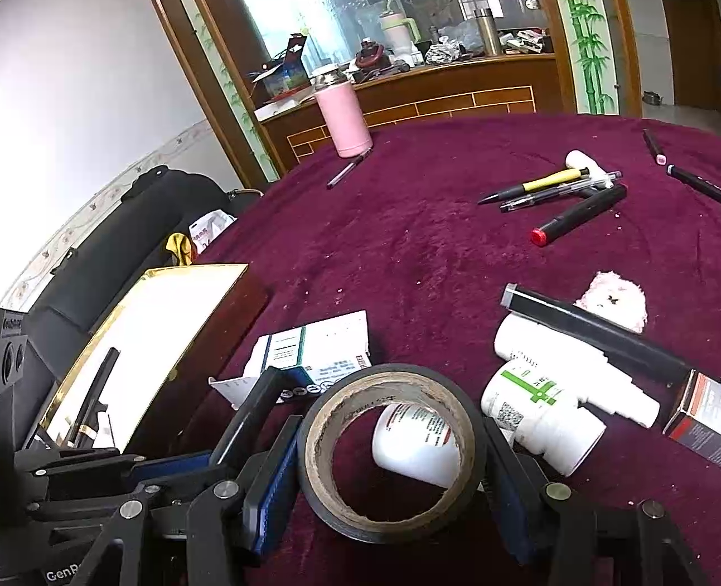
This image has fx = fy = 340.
**Quick one: the spot at column 250, row 135 or the spot at column 317, row 135, which is farther out from the camera?**
the spot at column 250, row 135

**Quick one: the spot at column 588, row 314 or the spot at column 323, row 46, which is farther out from the camera?**
the spot at column 323, row 46

**Quick one: the spot at column 415, row 389 or the spot at column 482, row 96, which is farther out from the camera?**
the spot at column 482, row 96

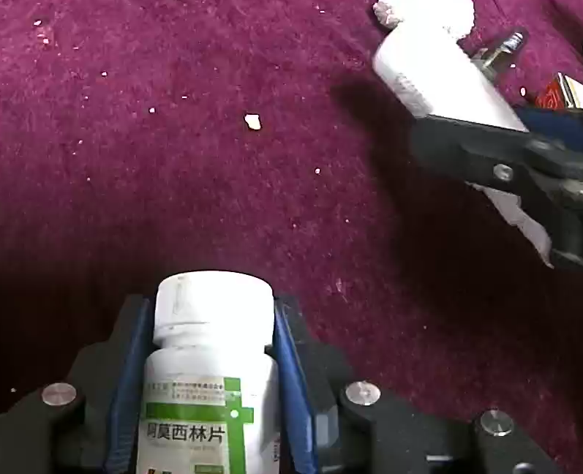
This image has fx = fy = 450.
**Quick one: the spot at column 458, row 104 or the spot at column 175, row 64, which is farther out from the camera?**
the spot at column 175, row 64

**Quick one: the spot at column 466, row 159 or the spot at column 208, row 373, which is farther out from the camera?**
the spot at column 466, row 159

